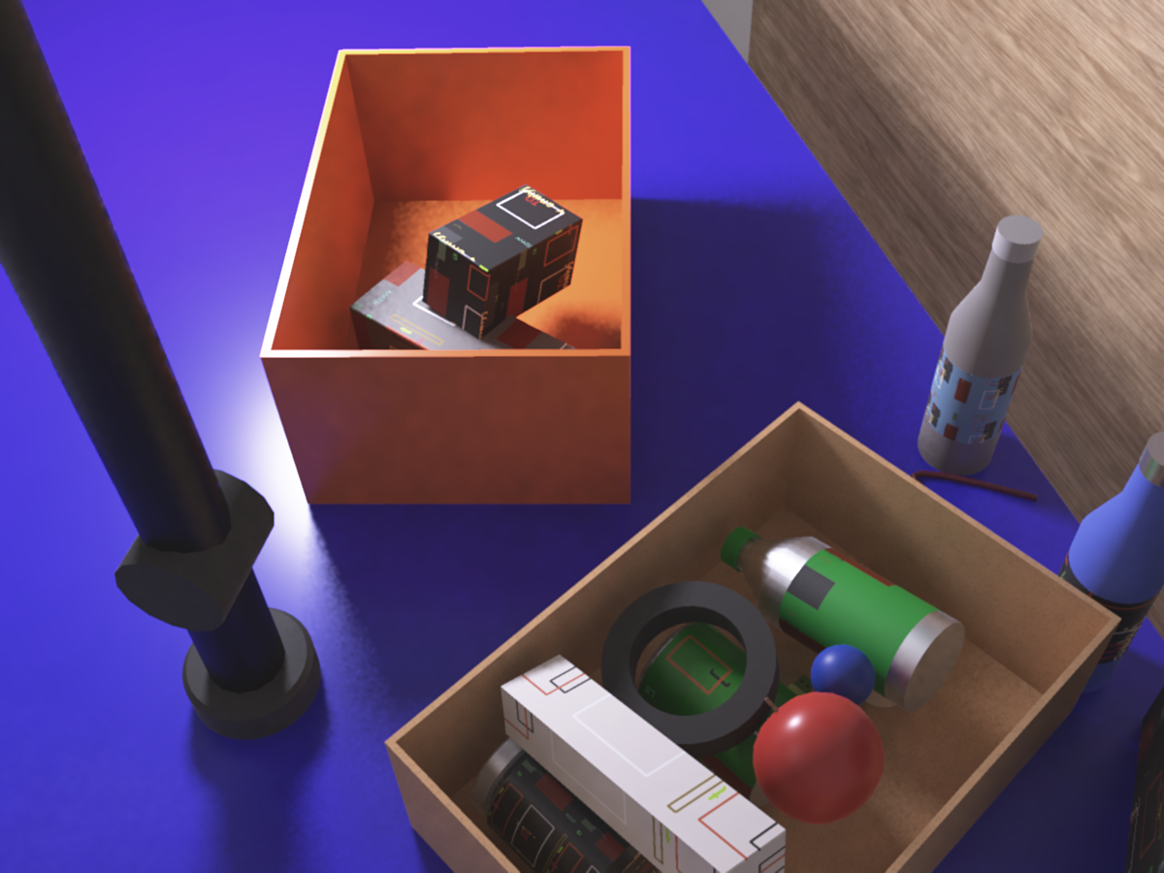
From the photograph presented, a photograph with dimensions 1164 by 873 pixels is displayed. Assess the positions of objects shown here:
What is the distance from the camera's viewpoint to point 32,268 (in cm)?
58.1

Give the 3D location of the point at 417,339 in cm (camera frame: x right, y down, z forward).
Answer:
(-13.4, -7.9, 103.9)

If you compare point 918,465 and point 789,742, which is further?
point 918,465

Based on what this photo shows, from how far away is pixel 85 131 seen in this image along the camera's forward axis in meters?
1.36

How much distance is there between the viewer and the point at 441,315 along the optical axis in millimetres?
1056

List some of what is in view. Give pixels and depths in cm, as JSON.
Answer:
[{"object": "box", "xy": [501, 260], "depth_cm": 100.1}]

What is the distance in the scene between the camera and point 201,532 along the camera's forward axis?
0.75 metres

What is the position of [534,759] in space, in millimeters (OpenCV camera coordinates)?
(-29, 198, 784)

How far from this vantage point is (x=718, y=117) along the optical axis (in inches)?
52.85

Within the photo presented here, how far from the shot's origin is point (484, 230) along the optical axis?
3.370 feet

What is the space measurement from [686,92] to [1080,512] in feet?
2.44

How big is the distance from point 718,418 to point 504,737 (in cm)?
34.4

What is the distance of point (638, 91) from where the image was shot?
137.7cm

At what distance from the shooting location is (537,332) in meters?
1.04

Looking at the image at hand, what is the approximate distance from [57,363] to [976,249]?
1.35m

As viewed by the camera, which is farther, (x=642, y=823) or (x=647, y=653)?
(x=647, y=653)

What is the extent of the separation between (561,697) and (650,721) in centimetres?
6.2
